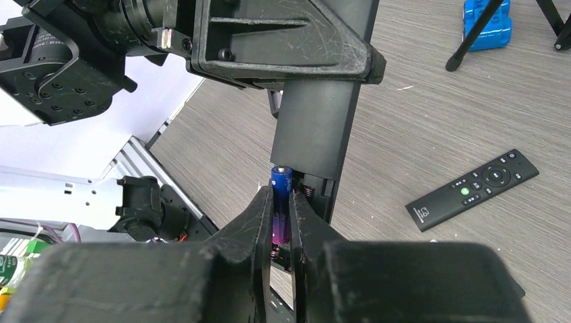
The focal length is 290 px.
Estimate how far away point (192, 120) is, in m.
0.655
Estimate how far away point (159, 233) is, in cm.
46.9
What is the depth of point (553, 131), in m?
0.357
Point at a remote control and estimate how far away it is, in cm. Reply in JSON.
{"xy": [510, 169], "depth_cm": 34.9}
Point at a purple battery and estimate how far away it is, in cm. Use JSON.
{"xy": [282, 173], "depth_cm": 13.6}
